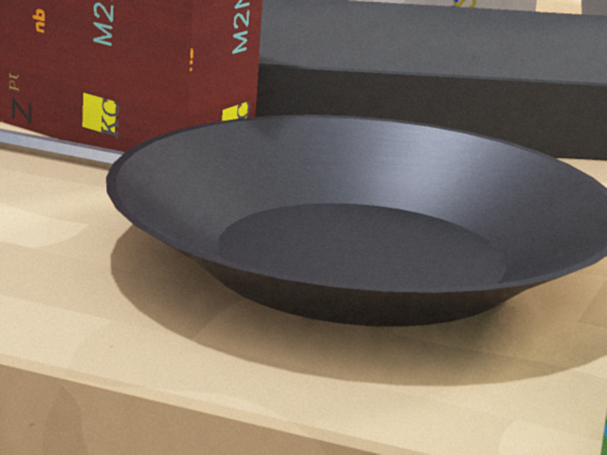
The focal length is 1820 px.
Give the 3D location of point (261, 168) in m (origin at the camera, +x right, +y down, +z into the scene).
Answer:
(-0.014, -0.019, 0.586)

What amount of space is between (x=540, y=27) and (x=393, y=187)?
16.2cm

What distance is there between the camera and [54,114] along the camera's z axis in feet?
2.085

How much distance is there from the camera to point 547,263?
0.528 m

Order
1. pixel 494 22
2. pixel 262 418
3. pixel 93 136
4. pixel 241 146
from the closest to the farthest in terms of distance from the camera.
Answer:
1. pixel 262 418
2. pixel 241 146
3. pixel 93 136
4. pixel 494 22

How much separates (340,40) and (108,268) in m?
0.186

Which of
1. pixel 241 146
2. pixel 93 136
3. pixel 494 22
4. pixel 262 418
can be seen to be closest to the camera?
pixel 262 418

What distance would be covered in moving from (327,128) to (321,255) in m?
0.076

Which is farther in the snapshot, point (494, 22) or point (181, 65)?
point (494, 22)

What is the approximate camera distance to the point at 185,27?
59.3 cm

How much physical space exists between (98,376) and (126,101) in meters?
0.174

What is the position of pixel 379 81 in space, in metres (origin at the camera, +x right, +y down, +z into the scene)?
(0.027, -0.051, 0.645)

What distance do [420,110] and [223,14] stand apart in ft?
0.285

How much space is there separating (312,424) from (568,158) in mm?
245

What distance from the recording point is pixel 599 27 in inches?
28.64

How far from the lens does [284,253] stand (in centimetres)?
53.9

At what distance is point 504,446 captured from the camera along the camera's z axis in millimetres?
439

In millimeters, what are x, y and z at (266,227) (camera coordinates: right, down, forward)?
(-11, 0, 558)

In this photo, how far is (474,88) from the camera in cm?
64.7

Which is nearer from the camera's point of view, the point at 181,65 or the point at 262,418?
the point at 262,418

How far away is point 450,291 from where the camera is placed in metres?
0.469

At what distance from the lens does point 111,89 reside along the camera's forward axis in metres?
0.618

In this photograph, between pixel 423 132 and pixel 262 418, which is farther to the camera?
pixel 423 132
